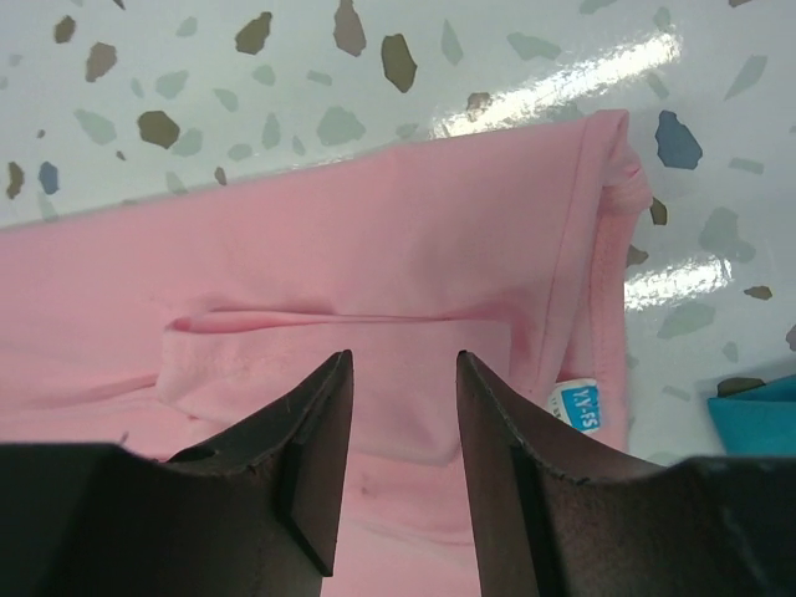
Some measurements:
Prompt: Relative to the hand, does the pink cloth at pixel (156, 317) fall on the left or right? Return JSON.
Response: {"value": "left"}

Prompt: How far forward must the end effector still travel before its fingertips draw even with the pink cloth in m? Round it. Return JSON.
Response: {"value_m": 0.07}

